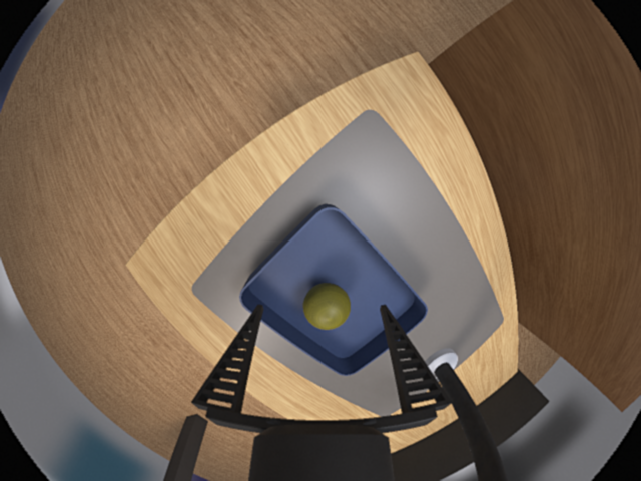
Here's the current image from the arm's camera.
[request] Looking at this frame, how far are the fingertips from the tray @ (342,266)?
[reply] 192 mm
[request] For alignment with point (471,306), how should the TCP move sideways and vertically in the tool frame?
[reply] 309 mm right and 198 mm down
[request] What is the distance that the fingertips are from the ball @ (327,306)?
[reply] 140 mm
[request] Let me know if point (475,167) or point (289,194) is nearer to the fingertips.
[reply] Point (289,194)
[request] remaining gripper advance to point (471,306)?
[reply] 163 mm
